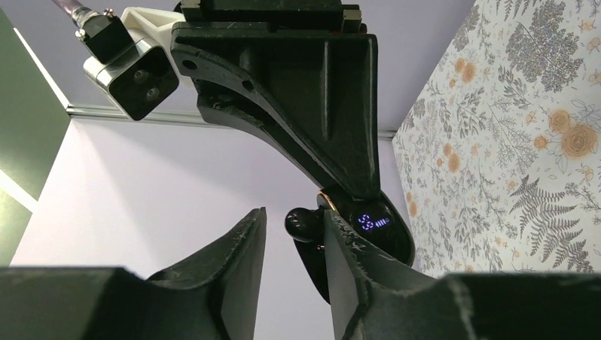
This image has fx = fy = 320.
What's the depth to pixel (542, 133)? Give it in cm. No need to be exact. 47 centimetres.
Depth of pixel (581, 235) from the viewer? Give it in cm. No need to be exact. 40 centimetres.
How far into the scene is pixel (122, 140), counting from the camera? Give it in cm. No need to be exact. 88 centimetres.
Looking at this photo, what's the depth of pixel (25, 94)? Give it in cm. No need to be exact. 128 centimetres.
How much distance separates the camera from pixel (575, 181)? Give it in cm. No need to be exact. 42 centimetres.
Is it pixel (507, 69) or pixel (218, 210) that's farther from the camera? Pixel (218, 210).
